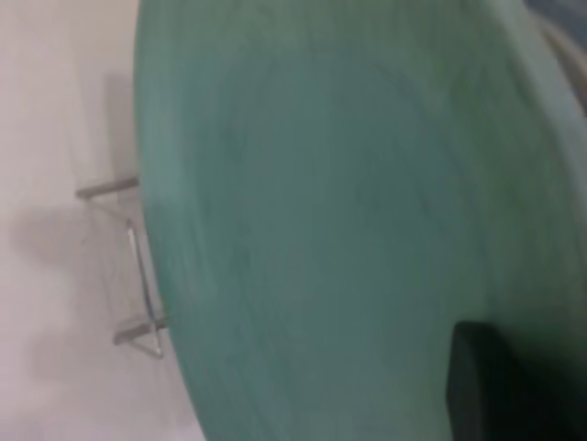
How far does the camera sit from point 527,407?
0.298ft

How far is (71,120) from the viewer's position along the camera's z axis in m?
0.315

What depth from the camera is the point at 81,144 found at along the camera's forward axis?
0.318 meters

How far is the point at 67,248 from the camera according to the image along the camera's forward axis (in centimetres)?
31.5

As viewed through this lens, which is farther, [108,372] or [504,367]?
[108,372]

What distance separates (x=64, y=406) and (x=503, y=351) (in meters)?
0.277

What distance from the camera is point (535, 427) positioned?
8.5 centimetres

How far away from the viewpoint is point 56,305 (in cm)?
31.3

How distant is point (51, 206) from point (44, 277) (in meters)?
0.040

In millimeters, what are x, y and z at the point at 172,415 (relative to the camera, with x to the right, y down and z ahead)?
(-71, 116, 343)

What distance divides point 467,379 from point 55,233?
0.863 feet

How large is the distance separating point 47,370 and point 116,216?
0.093m

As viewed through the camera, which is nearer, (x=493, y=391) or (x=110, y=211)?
(x=493, y=391)

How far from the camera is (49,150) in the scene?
1.017 ft

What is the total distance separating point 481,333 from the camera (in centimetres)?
11.6

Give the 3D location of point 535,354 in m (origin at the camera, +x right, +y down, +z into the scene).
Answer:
(0.049, 0.026, 0.112)

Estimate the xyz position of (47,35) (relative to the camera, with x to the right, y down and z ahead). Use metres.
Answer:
(-0.133, -0.104, 0.310)

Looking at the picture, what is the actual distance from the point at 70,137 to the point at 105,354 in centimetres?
12.5

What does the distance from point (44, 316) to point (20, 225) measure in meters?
0.051

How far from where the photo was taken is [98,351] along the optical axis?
0.323 m

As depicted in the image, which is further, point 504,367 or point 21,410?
point 21,410
